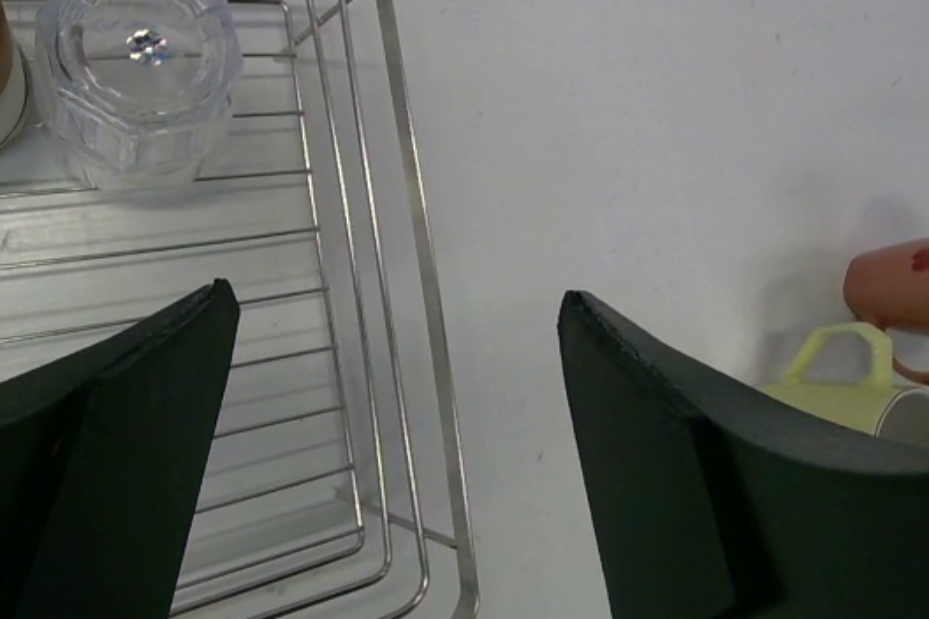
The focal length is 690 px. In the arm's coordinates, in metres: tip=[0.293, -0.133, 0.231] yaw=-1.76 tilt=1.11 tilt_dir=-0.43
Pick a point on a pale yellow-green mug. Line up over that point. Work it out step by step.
Pale yellow-green mug: pixel (901, 414)
Going straight down, the gripper lands at: (226, 321)
Gap right in the picture ≈ 0.365 m
Gap up in the picture ≈ -0.049 m
Picture right, in the arm's axes = (cos(yaw), sin(yaw)) = (cos(-1.76), sin(-1.76)) = (-0.188, -0.982)
Picture up, in the arm's axes = (-sin(yaw), cos(yaw)) = (0.982, -0.188)
Move = gap right × picture right + gap up × picture up = 0.365 × (-0.188, -0.982) + (-0.049) × (0.982, -0.188) = (-0.117, -0.349) m
Target = tip + move = (0.293, -0.133) + (-0.117, -0.349) = (0.176, -0.482) m
Distance to move = √((-0.117)² + (-0.349)²) = 0.368 m
Already lined up (within 0.02 m)? 0.368 ≥ 0.02, so no
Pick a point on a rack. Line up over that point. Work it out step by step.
Rack: pixel (329, 531)
Going straight down, the gripper lands at: (226, 321)
Gap right in the picture ≈ 0.058 m
Gap up in the picture ≈ -0.108 m
Picture right, in the arm's axes = (cos(yaw), sin(yaw)) = (cos(-1.76), sin(-1.76)) = (-0.188, -0.982)
Picture up, in the arm's axes = (-sin(yaw), cos(yaw)) = (0.982, -0.188)
Move = gap right × picture right + gap up × picture up = 0.058 × (-0.188, -0.982) + (-0.108) × (0.982, -0.188) = (-0.117, -0.037) m
Target = tip + move = (0.293, -0.133) + (-0.117, -0.037) = (0.176, -0.170) m
Distance to move = √((-0.117)² + (-0.037)²) = 0.123 m
Already lined up (within 0.02 m)? 0.123 ≥ 0.02, so no
